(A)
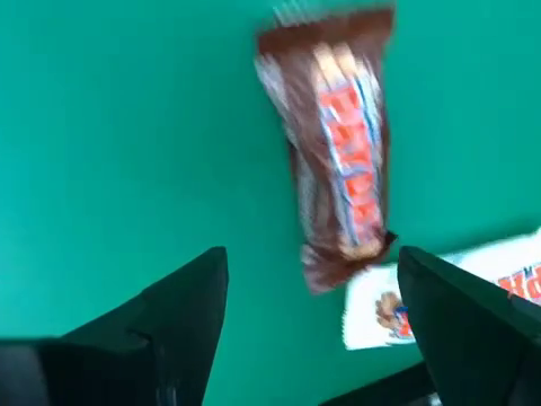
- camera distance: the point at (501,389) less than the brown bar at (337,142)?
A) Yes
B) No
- A)
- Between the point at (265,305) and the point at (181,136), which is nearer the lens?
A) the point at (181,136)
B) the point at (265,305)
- A)
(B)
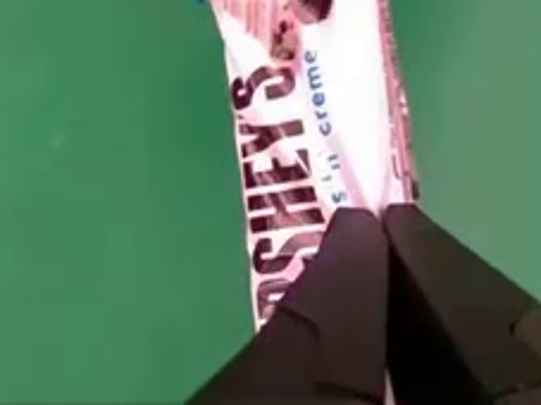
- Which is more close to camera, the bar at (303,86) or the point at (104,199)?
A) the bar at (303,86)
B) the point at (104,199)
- A)
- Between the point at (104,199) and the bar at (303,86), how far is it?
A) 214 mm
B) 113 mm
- B)
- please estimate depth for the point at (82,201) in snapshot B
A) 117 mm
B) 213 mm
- B)
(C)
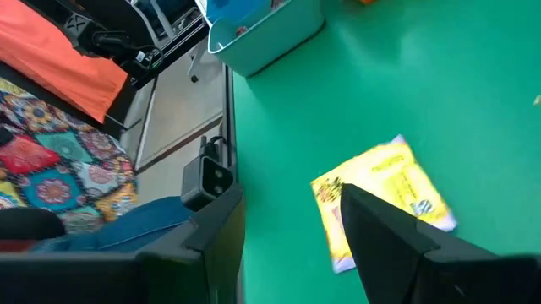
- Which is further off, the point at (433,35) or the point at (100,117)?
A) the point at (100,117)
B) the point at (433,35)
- A)
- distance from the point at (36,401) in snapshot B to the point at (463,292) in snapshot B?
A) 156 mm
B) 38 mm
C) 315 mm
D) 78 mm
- A)
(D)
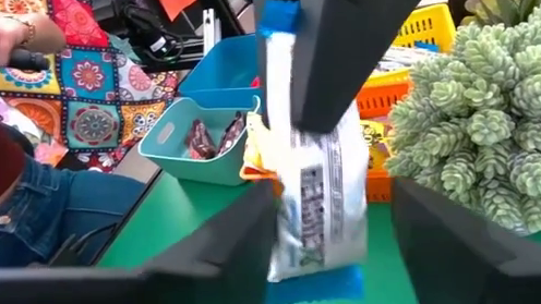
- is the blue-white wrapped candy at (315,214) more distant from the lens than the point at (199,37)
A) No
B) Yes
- A)
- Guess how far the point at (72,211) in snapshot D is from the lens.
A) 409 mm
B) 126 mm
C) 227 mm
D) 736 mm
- D)
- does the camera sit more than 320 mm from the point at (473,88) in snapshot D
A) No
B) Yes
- A)
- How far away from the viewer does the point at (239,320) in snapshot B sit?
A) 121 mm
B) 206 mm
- B)
